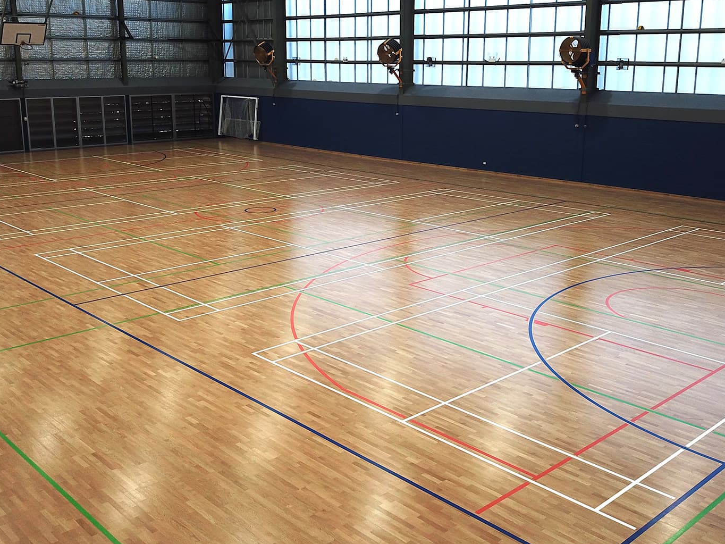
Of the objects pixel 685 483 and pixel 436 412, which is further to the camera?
pixel 436 412

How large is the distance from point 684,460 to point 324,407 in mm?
3914

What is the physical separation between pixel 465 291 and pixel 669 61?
1381cm

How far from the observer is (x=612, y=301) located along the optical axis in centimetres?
1315

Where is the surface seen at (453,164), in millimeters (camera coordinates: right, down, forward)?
(3416, -4021, 29426)

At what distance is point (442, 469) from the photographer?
7.76 metres

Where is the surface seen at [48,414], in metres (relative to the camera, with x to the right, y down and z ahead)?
(-3.55, 1.61, 9.00)

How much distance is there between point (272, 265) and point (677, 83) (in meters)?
14.7

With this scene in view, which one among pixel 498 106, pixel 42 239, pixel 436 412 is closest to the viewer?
pixel 436 412

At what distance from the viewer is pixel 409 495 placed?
7324 mm

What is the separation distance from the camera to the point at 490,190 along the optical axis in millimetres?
24689

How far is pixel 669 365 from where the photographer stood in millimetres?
10400

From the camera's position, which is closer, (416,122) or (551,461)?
(551,461)

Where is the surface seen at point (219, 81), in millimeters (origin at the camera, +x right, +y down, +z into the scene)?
(-7108, -9480, 39237)

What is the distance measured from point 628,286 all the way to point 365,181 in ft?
44.8

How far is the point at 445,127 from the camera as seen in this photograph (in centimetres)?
2913

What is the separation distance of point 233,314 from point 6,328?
334 centimetres

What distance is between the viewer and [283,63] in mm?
35980

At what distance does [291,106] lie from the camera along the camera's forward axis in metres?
35.3

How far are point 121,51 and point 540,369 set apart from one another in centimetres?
3104

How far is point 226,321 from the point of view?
39.9 feet

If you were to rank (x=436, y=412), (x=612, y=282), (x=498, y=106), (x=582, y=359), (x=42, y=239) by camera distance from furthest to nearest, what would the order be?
1. (x=498, y=106)
2. (x=42, y=239)
3. (x=612, y=282)
4. (x=582, y=359)
5. (x=436, y=412)

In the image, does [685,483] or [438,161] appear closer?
[685,483]
